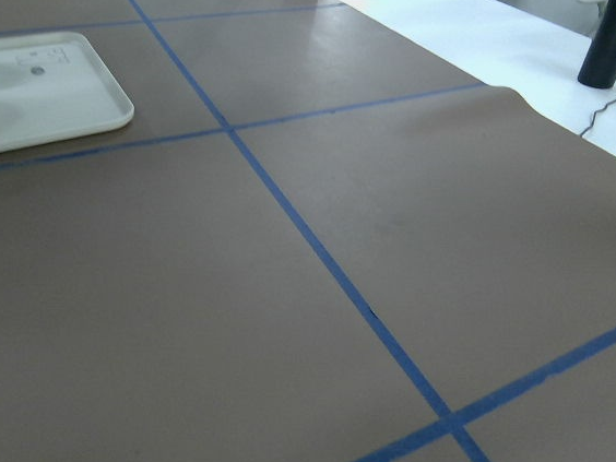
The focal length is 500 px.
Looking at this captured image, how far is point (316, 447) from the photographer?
11.68 inches

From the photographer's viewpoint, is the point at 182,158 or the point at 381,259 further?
the point at 182,158

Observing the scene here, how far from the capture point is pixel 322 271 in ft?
1.346

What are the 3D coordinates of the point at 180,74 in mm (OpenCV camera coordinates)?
(-175, -215, 689)

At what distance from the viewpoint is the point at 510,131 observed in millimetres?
625

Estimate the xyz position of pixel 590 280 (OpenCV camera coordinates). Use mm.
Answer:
(235, 41, 425)

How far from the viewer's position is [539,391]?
13.28 inches

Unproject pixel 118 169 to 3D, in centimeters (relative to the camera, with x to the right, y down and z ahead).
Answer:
(-18.9, -6.1, 50.1)

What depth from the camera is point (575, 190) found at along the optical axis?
1.741ft

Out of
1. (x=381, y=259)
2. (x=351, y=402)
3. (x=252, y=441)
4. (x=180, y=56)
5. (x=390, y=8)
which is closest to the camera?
(x=252, y=441)

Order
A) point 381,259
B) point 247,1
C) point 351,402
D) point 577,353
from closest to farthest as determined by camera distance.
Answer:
point 351,402 → point 577,353 → point 381,259 → point 247,1

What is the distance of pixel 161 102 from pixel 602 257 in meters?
0.509

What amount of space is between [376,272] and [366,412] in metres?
0.127

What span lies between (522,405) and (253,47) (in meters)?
0.649

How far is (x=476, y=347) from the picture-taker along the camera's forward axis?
36.2 centimetres

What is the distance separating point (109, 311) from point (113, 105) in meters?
0.333

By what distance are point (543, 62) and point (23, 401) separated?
117.6 centimetres

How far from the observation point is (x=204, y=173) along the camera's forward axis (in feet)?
1.669

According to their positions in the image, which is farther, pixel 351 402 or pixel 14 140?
pixel 14 140

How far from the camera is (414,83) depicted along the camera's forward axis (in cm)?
72.0

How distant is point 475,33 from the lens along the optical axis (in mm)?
1247

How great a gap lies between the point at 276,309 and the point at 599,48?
3.154 feet

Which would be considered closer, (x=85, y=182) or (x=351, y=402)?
(x=351, y=402)
